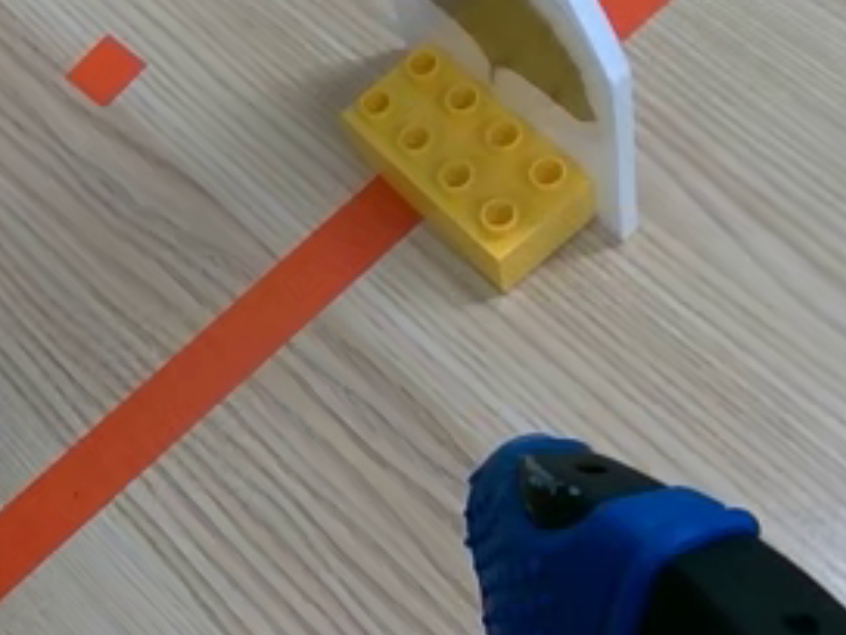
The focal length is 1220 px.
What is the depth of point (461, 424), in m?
0.313
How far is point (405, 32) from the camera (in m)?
0.346
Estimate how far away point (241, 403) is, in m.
0.329
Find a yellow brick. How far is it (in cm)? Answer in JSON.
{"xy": [477, 172], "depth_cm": 31.2}
